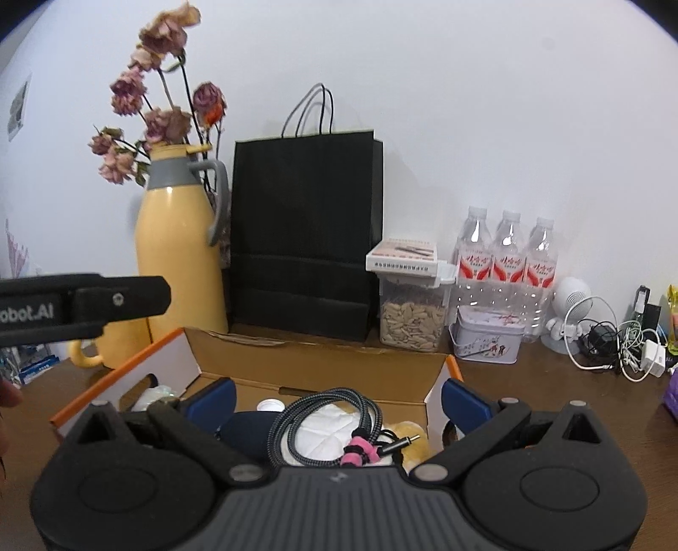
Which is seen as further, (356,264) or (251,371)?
(356,264)

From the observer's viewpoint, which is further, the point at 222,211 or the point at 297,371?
the point at 222,211

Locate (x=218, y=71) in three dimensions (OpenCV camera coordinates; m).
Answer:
(-0.273, -0.529, 0.526)

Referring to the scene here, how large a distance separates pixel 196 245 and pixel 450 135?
457 mm

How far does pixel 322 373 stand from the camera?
14.10 inches

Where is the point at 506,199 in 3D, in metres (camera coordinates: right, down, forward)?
(0.297, -0.189, 0.482)

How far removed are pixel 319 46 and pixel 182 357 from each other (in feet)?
1.983

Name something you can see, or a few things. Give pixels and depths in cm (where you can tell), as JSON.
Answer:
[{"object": "open cardboard box", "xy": [322, 369], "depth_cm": 35.5}, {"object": "white bottle cap", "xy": [271, 406]}, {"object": "tin", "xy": [487, 341], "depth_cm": 43.6}, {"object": "white cloth", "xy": [322, 428], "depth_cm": 23.7}, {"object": "coiled braided cable", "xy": [331, 407]}]

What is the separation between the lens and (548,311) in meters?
0.496

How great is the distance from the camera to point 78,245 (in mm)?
844

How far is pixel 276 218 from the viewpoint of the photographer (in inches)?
19.69

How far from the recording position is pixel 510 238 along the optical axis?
47.6cm

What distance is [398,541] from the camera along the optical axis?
0.125 ft

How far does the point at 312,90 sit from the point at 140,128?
1.668 feet

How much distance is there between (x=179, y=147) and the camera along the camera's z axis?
373mm

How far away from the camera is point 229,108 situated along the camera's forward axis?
553 mm

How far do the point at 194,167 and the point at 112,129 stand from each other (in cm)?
33.6

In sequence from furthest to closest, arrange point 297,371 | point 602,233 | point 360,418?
point 602,233, point 297,371, point 360,418
